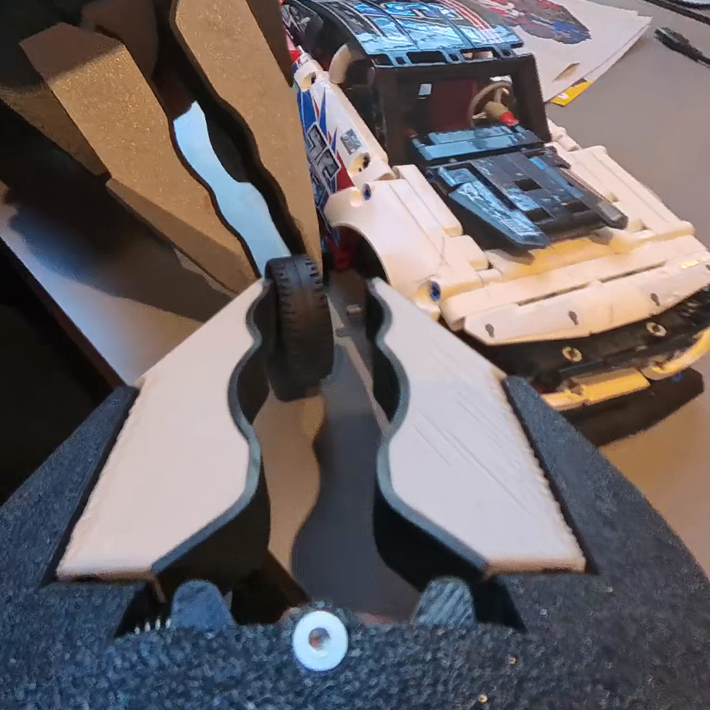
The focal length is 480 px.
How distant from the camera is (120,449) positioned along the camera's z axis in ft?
0.255

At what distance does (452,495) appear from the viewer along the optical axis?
7.5 cm

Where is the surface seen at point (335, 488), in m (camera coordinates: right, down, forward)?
(-0.007, 0.042, 0.155)

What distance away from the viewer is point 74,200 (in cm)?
20.9

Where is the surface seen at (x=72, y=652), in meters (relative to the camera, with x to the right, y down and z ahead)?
(-0.032, 0.033, 0.053)

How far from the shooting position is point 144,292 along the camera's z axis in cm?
18.6

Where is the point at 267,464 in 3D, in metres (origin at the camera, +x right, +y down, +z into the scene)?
(-0.029, 0.035, 0.155)

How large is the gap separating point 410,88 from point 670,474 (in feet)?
0.556

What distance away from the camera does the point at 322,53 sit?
21.3 cm

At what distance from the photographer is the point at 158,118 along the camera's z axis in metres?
0.136

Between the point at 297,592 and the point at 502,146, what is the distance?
0.562 feet

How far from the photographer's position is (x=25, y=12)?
120 millimetres

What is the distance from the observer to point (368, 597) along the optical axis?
0.139m

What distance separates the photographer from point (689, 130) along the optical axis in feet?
1.061
